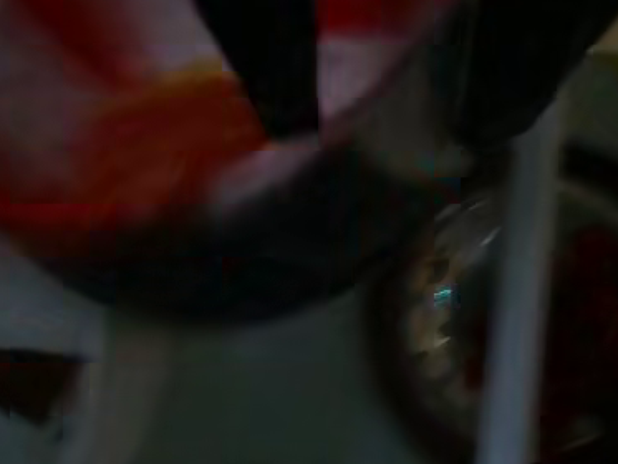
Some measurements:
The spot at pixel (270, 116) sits 9.4 cm from the camera.
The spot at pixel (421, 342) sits 41.4 cm from the camera.
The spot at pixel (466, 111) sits 8.9 cm from the camera.
